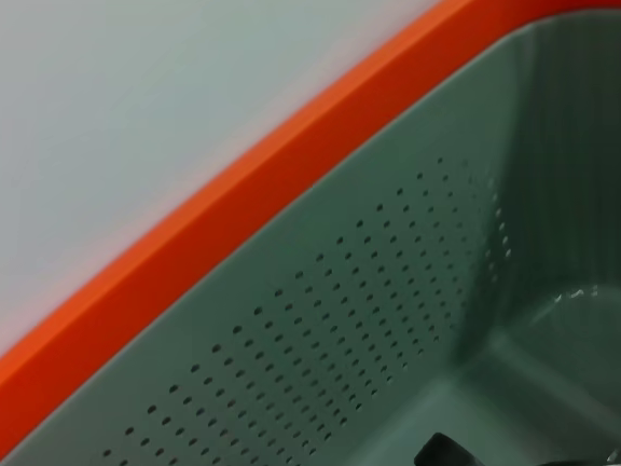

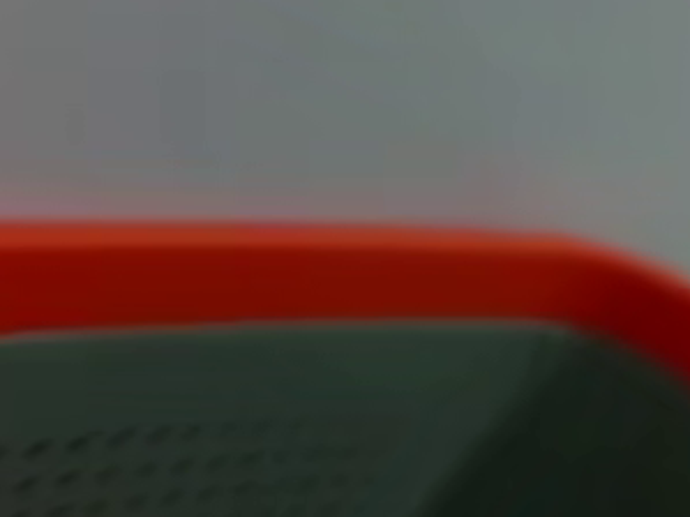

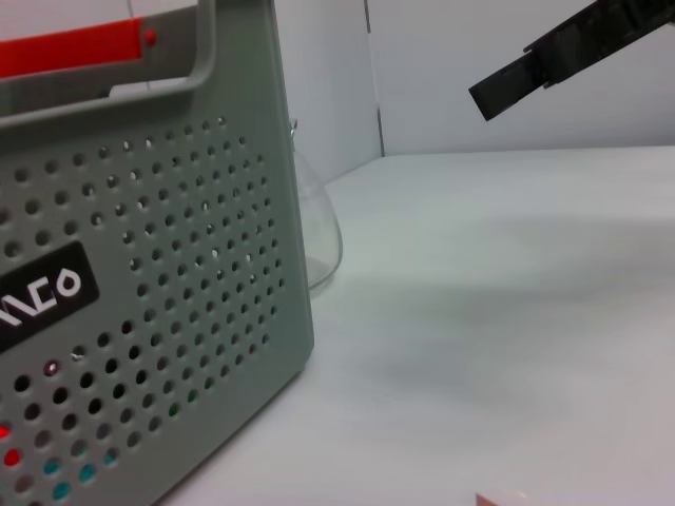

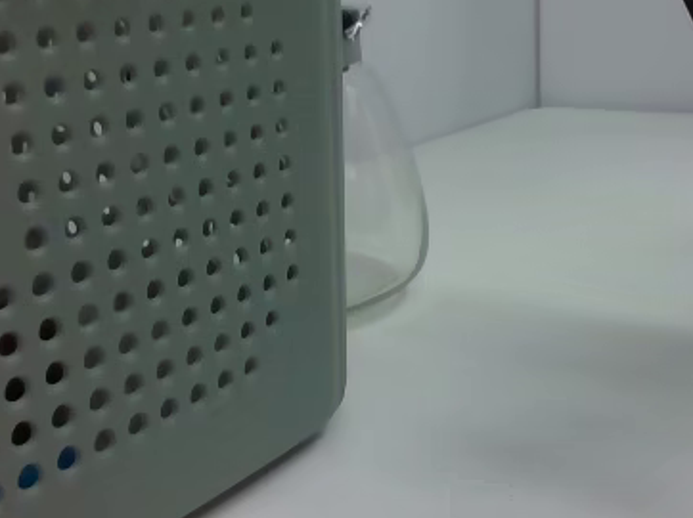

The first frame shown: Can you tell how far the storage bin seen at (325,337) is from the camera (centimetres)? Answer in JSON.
{"result_cm": 27}
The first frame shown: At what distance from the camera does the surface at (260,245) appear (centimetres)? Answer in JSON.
{"result_cm": 22}
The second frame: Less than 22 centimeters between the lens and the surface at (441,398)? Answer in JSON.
{"result": false}
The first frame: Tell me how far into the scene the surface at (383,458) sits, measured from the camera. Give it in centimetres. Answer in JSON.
{"result_cm": 33}
